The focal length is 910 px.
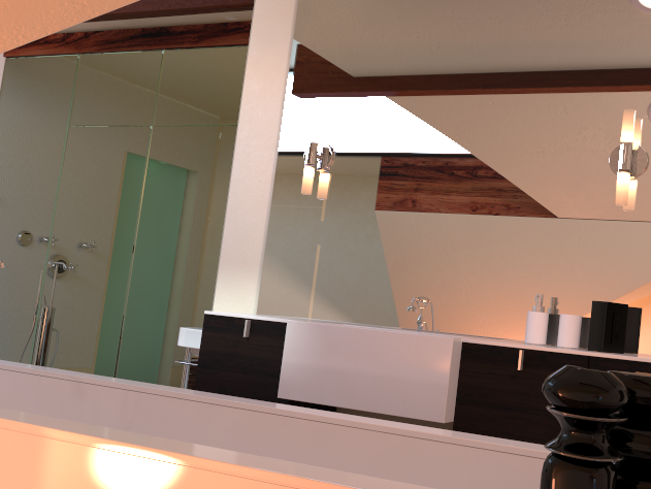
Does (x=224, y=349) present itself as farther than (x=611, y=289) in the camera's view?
Yes

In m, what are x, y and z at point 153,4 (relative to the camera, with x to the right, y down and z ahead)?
(-0.81, -1.13, 4.35)

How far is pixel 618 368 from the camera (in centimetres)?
268

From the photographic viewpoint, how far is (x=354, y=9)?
376 cm

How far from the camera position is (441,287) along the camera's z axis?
3.39 m

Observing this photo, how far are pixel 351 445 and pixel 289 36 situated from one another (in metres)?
2.26

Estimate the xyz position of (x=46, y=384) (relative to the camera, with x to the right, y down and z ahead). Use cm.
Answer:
(-77, 39, 260)

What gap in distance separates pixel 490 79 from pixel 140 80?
2.91 m

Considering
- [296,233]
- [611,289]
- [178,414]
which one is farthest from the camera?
[296,233]

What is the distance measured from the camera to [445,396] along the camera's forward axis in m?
2.86

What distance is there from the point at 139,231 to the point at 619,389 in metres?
4.55

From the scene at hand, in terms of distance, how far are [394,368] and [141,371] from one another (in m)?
2.76

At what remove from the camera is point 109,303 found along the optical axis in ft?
18.2

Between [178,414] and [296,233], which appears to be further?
[296,233]

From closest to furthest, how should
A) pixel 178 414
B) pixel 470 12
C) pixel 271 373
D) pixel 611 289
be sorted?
pixel 178 414
pixel 611 289
pixel 271 373
pixel 470 12

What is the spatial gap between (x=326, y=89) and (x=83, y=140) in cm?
259

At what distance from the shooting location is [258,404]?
2.26m

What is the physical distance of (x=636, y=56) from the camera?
3.15 m

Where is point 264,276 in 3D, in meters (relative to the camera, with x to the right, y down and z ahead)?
(-0.25, 0.13, 3.77)

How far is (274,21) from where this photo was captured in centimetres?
397

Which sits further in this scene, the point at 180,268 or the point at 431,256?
the point at 180,268

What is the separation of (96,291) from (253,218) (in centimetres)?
210

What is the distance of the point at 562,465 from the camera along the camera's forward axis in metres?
1.23
